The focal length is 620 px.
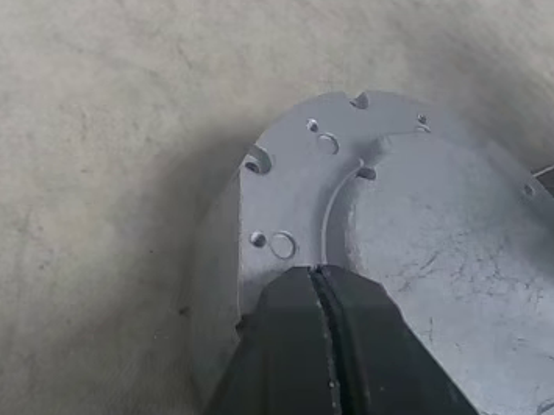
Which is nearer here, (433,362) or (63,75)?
(433,362)

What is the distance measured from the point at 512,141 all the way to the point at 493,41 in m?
0.053

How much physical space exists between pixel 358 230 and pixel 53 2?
0.313ft

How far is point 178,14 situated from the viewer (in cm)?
16.9

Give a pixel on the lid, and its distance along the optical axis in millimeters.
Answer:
(447, 276), 120 millimeters

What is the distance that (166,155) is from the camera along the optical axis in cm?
14.3

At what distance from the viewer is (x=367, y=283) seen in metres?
0.092

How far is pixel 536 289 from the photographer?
0.128 metres

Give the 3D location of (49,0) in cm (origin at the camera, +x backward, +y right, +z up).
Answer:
(-15.0, -5.6, 5.1)

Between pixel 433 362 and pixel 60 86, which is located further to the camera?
pixel 60 86

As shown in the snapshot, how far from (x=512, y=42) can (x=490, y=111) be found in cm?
5.2

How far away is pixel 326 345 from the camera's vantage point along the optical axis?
0.073 metres

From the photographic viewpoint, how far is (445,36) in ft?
0.766

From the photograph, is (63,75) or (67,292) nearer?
(67,292)

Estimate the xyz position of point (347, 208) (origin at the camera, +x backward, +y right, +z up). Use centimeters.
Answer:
(-11.8, 1.3, 0.0)

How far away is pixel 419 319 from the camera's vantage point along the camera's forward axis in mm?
111

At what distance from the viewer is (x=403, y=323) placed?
0.251ft

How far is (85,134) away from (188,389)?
59 mm
